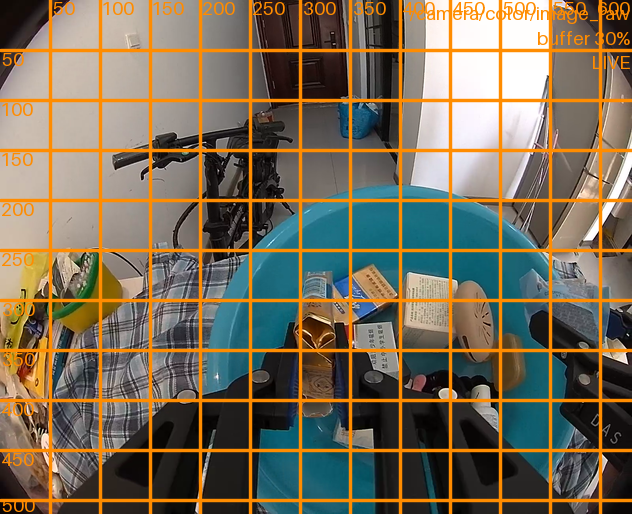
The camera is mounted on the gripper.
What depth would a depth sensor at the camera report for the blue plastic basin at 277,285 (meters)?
0.224 m
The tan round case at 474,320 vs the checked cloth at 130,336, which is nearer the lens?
the tan round case
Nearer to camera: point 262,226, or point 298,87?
point 262,226
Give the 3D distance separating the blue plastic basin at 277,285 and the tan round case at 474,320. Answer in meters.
0.183 m
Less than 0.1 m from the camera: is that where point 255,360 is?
no
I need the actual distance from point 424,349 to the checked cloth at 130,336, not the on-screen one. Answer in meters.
0.383 m
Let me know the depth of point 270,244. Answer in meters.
0.221 m
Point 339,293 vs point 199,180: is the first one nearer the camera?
yes
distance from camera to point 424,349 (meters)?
0.225 m
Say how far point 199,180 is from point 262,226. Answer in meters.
0.536 m
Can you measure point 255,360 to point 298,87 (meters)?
3.974 m
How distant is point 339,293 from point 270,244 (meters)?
0.091 m
